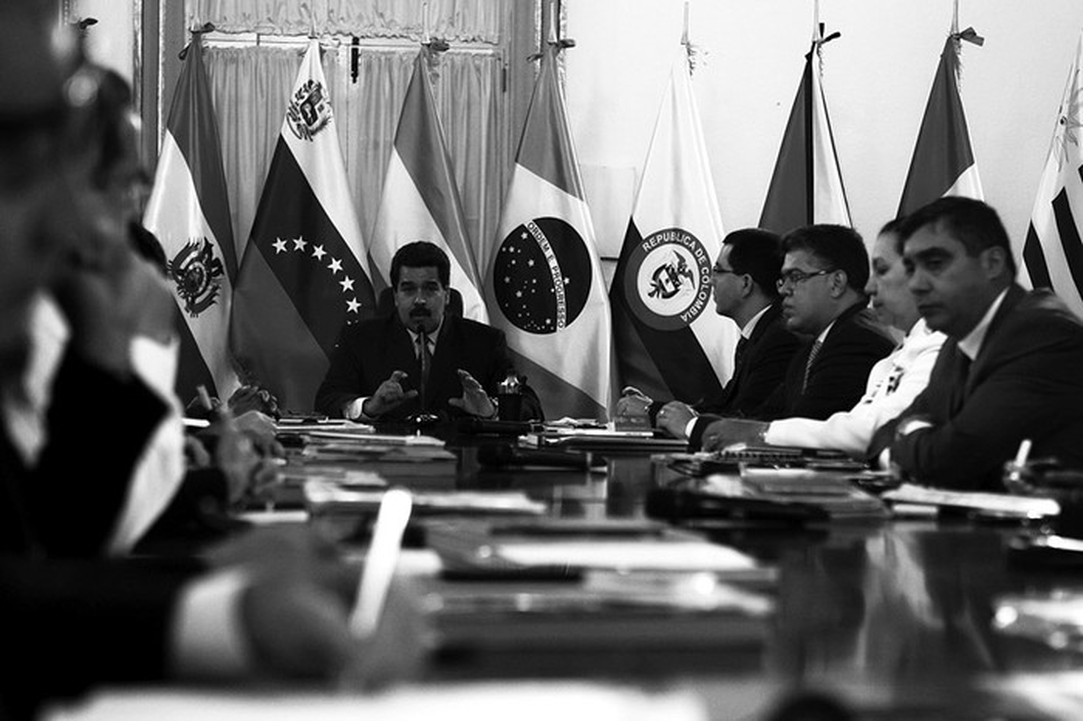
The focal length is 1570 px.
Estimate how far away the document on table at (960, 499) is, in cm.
262.1
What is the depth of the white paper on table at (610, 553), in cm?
160.2
